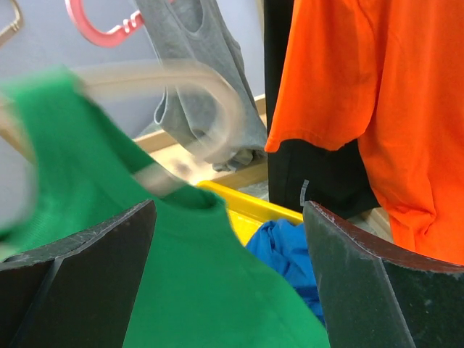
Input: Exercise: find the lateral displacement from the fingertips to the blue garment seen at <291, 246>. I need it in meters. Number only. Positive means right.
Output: +0.079
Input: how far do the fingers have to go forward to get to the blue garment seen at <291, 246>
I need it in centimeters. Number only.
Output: 9.4
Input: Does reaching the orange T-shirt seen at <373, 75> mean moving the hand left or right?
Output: right
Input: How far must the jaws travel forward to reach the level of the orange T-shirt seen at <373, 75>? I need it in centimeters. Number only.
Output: 20.7
